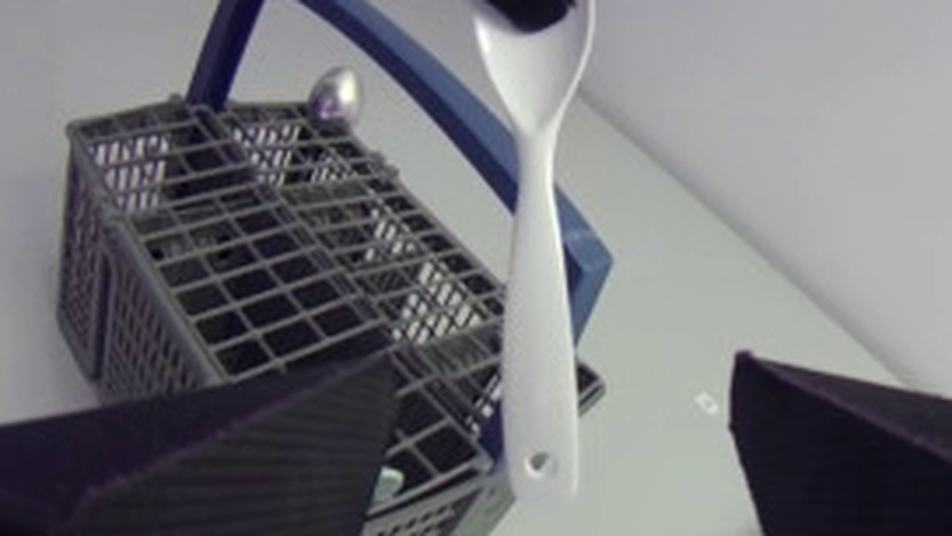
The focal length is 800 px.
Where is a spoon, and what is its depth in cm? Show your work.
Position in the image: (530, 61)
Endpoints: (535, 33), (535, 499)
Size in pixels = 499 - 33 = 466 px
Real size ≈ 10.8 cm
Distance from the camera = focal length × real size / size in pixels = 800 × 10.8 / 466 = 18.5 cm
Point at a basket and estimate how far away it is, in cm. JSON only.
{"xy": [260, 260], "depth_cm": 29.0}
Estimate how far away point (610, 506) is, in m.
0.42
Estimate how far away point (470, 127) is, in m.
0.25
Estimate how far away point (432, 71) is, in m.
0.27
